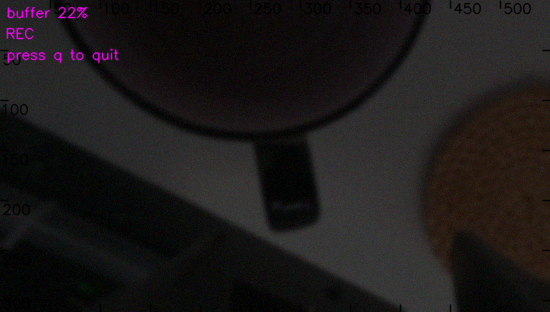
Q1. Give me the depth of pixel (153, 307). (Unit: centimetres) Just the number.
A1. 9.6

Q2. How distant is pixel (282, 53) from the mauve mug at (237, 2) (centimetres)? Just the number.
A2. 2.5

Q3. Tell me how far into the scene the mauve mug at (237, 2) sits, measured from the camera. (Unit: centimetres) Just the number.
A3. 21.1

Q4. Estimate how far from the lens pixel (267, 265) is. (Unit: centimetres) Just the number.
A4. 24.5

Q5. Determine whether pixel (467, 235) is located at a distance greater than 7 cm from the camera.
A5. Yes.

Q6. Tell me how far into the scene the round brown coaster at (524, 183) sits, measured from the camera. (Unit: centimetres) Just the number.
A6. 23.4

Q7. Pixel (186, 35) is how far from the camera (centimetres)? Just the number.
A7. 21.3

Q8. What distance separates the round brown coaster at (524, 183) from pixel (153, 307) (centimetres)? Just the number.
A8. 19.4

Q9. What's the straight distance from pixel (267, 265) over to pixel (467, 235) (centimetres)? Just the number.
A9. 12.5

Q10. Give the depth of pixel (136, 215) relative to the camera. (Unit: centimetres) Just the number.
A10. 24.0

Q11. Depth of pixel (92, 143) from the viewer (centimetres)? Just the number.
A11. 22.5

